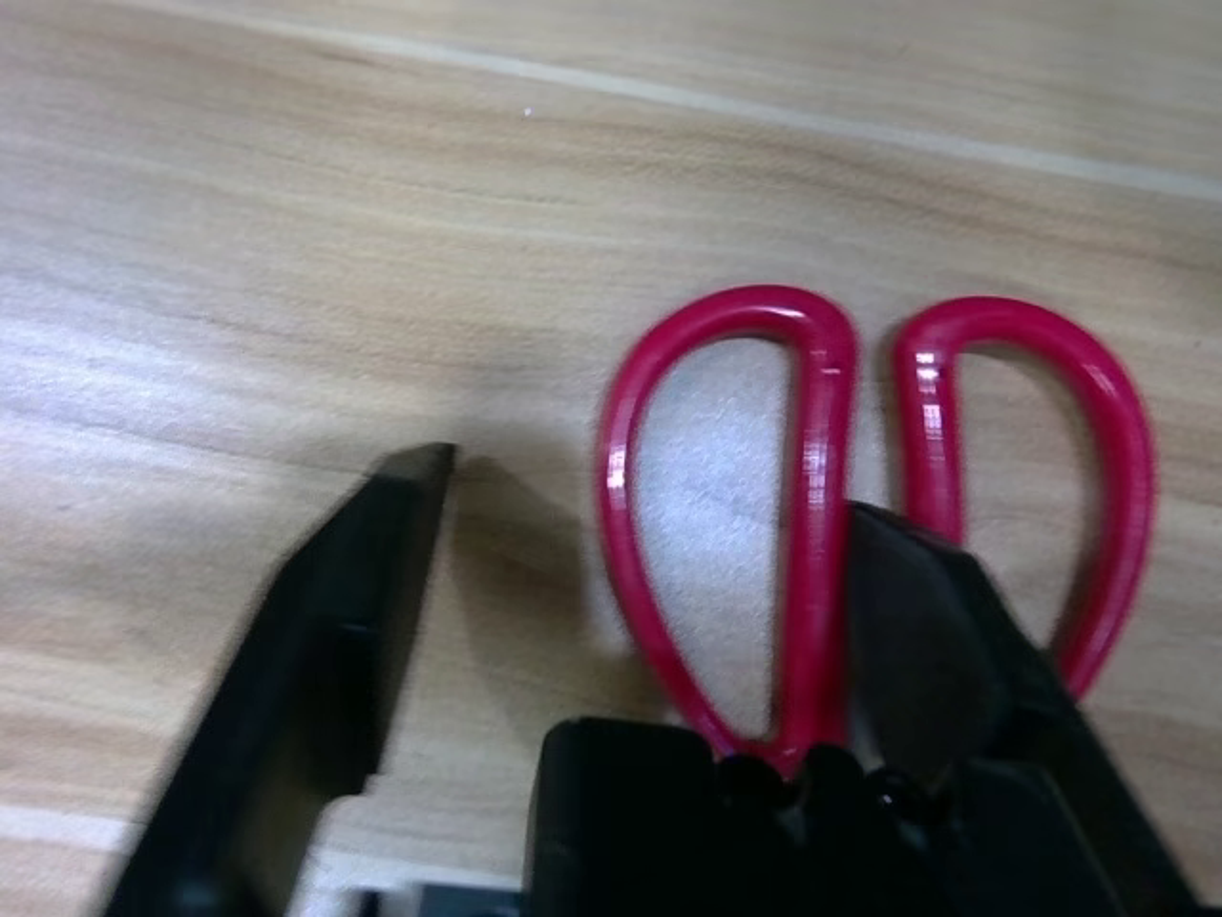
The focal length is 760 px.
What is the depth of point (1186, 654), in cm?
11.7
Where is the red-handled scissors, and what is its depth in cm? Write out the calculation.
Position in the image: (799, 319)
Endpoints: (602, 525), (844, 532)
Span in pixels = √((844 − 602)² + (532 − 525)²) = 242 px
Physical span ≈ 3.8 cm
Distance = focal length × physical span ÷ span in pixels = 760 × 3.8 ÷ 242 = 11.9 cm
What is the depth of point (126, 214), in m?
0.123
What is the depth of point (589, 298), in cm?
12.0
